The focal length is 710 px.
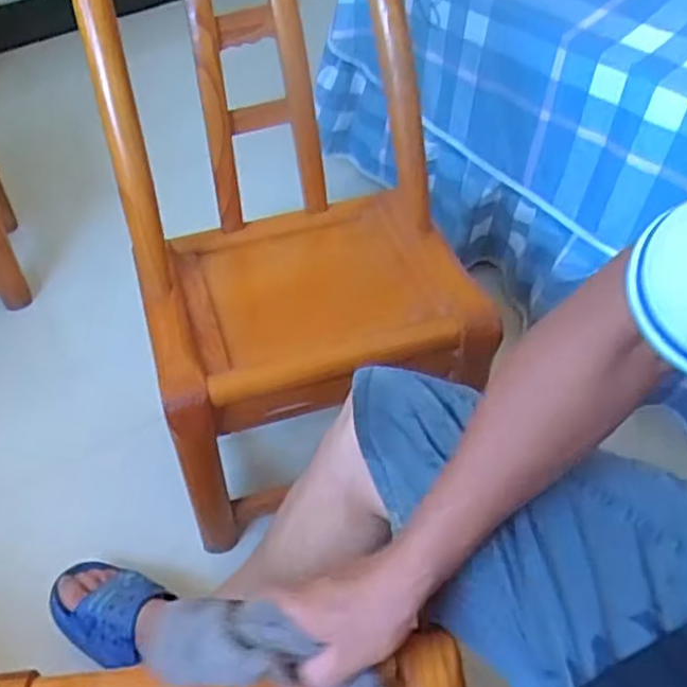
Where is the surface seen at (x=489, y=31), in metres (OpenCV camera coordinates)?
(0.210, -0.456, 1.037)

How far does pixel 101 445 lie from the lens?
3.853 ft

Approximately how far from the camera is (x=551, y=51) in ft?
3.143

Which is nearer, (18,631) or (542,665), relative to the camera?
(542,665)

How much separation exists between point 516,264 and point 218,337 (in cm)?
62.4

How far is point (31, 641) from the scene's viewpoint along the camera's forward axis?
1.088 metres

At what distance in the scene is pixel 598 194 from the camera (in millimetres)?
996

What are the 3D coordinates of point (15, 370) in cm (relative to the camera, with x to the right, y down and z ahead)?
(-59.4, 5.0, 123.9)

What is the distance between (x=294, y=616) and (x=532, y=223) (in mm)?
780

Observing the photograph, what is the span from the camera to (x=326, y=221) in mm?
940

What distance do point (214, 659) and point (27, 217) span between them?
1.286 meters

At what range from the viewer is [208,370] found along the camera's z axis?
0.754 meters

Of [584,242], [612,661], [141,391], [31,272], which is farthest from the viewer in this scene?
[31,272]

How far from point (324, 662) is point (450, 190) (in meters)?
0.913

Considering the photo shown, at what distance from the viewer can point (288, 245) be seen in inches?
35.23

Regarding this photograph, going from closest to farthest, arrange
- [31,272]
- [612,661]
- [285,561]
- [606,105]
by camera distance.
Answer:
[612,661] < [285,561] < [606,105] < [31,272]

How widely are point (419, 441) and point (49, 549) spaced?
2.714 ft

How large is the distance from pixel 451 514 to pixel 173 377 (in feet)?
1.168

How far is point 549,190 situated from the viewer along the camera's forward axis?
106.6 cm

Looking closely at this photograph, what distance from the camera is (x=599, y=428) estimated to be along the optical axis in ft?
1.523

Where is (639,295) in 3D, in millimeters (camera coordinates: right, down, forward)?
(153, -26, 391)

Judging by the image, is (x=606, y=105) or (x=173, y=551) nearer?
(x=606, y=105)

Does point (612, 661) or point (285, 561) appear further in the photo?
point (285, 561)
